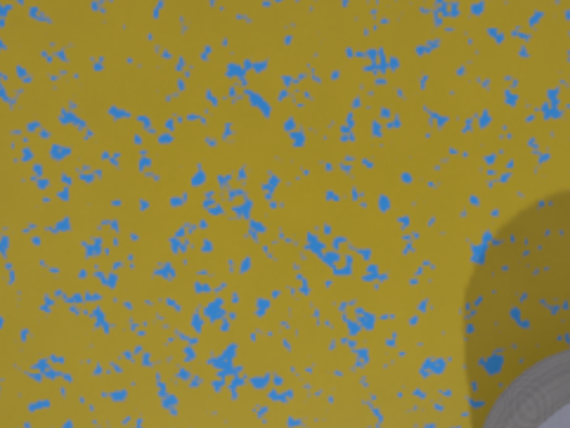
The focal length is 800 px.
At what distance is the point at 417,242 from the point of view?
0.162 meters

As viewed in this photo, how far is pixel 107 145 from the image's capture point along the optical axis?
16.2 cm

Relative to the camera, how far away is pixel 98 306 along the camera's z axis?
16.6 cm

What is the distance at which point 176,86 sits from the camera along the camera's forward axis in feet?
0.524
